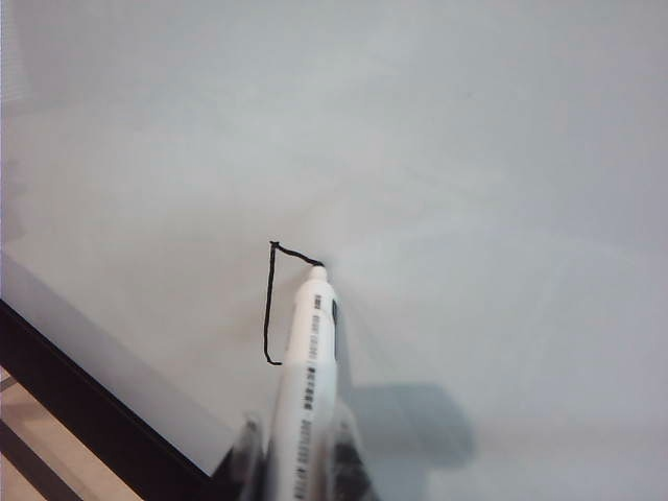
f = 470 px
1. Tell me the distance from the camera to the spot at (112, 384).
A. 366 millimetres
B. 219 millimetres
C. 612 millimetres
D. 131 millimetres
A. 366 millimetres
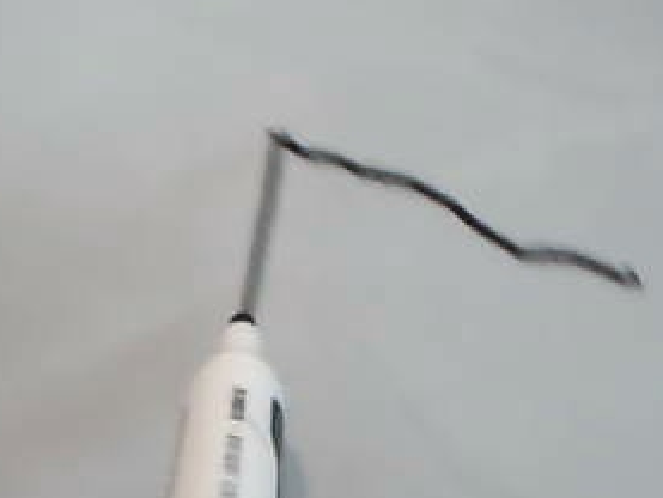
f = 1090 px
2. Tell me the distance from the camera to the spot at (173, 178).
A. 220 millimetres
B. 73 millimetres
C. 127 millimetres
A. 220 millimetres
